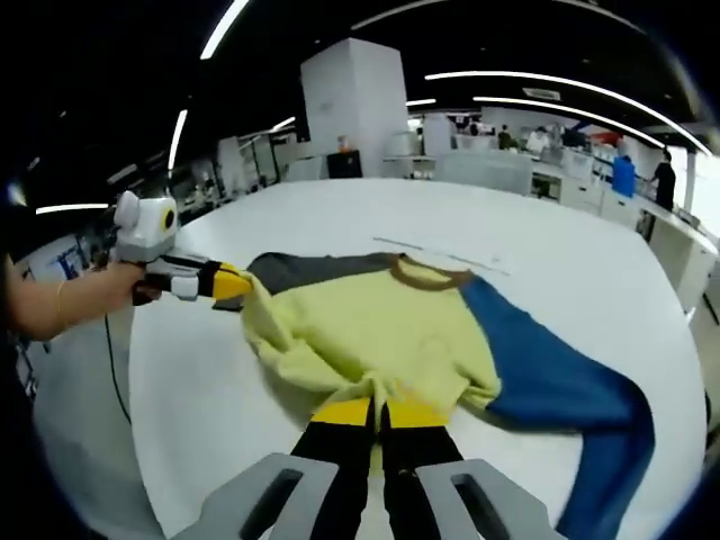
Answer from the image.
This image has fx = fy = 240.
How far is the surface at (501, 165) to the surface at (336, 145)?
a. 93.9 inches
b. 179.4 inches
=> a. 93.9 inches
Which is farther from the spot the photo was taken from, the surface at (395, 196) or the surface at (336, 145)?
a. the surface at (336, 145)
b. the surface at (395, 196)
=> a. the surface at (336, 145)
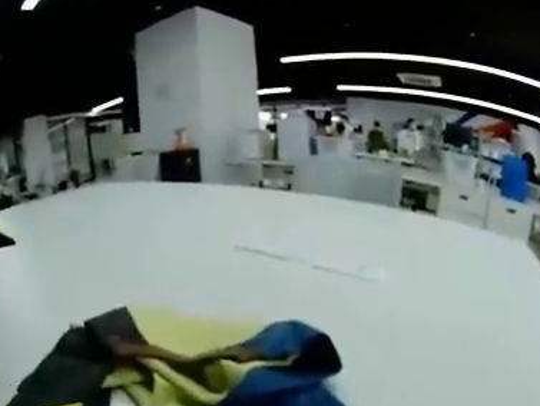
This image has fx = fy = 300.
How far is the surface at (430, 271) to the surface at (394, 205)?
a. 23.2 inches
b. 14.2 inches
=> a. 23.2 inches
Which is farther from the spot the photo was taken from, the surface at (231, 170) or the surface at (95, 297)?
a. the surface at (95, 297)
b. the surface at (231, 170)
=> b. the surface at (231, 170)
